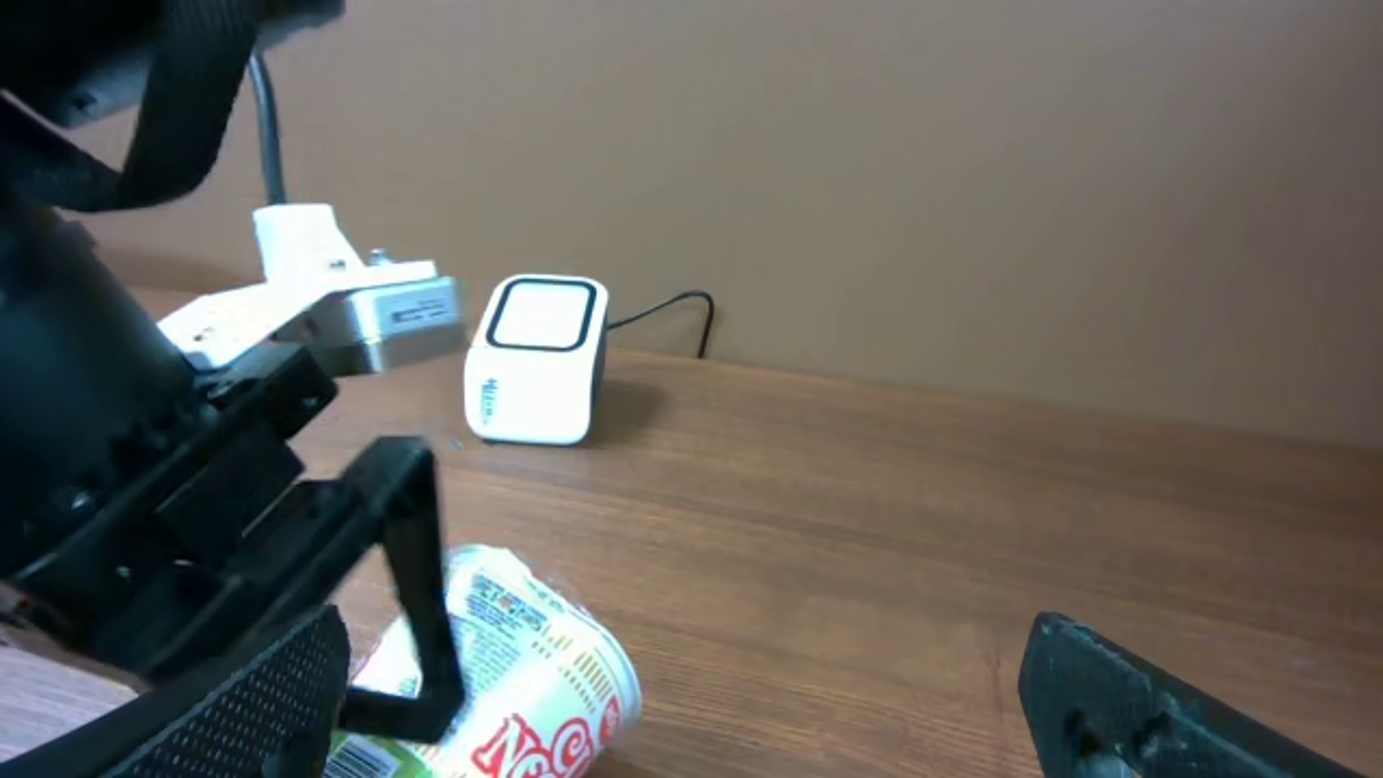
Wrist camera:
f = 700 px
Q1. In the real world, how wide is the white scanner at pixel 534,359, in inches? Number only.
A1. 3.6

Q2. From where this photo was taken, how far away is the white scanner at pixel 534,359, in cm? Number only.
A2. 48.5

